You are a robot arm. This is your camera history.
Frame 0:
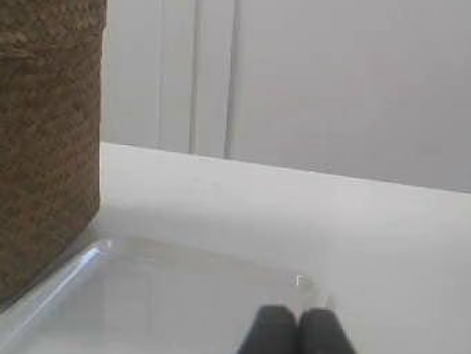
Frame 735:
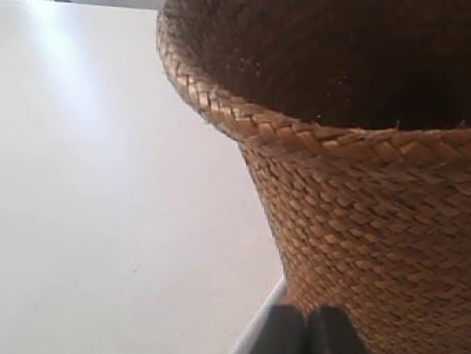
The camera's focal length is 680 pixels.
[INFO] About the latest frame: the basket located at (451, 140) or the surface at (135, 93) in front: the basket located at (451, 140)
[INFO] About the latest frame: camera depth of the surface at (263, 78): 40 centimetres
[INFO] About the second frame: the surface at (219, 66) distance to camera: 36 centimetres
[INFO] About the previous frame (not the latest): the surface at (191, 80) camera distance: 93 centimetres
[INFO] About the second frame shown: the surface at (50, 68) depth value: 80 centimetres
